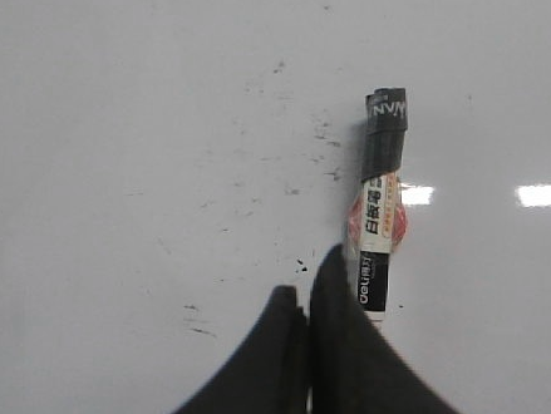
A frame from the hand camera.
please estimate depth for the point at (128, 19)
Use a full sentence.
The range from the camera to the point at (128, 19) is 34.9 centimeters.
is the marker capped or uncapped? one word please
capped
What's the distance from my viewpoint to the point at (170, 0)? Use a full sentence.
The point at (170, 0) lies at roughly 34.6 centimeters from the camera.
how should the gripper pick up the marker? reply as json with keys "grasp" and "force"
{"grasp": "close the fingers across the marker's narrow width, near the middle of its body", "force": "gentle but firm"}
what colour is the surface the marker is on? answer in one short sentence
the surface is a whitish grey.
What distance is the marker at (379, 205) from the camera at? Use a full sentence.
From where the picture was taken, the marker at (379, 205) is about 30.5 centimeters away.
